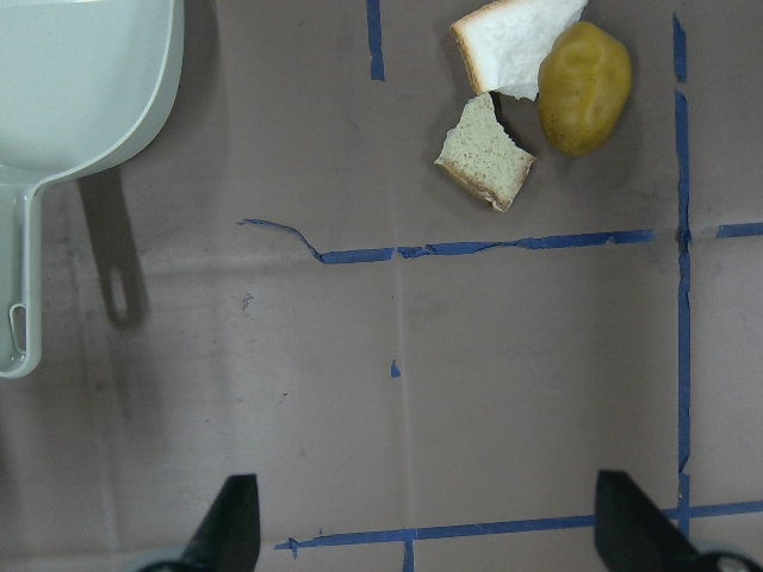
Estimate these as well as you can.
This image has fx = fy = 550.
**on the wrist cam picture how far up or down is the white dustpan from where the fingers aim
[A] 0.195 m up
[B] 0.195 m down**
A

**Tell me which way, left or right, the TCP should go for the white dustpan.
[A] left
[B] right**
A

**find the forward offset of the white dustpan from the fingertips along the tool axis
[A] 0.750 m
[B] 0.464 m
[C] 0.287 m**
C

